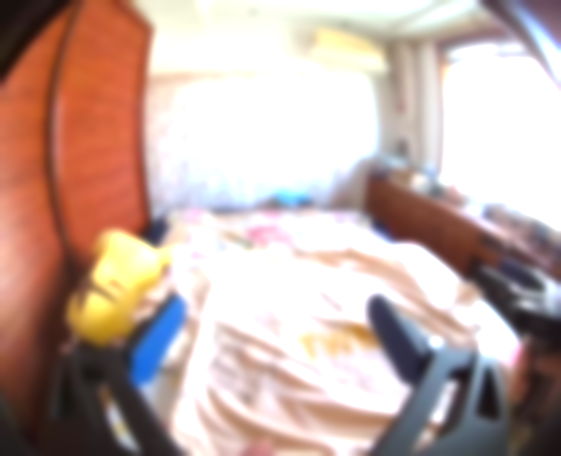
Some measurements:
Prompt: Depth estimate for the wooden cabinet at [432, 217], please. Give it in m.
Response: 1.33 meters.

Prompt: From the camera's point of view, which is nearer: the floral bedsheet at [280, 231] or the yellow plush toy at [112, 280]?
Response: The yellow plush toy.

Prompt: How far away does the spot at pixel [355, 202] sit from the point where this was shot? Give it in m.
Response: 2.34 meters.

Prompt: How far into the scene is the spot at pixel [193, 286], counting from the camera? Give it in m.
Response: 0.38 meters.

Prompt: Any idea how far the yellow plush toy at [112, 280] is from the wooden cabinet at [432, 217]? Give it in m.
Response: 1.88 meters.

